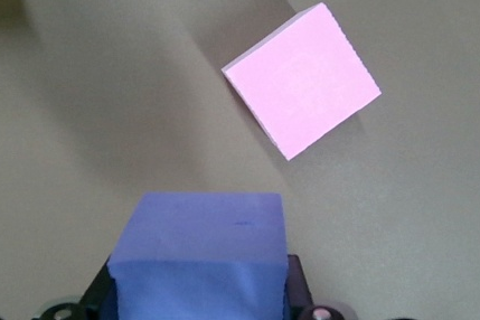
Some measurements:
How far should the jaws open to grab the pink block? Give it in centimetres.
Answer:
6.3cm or so.
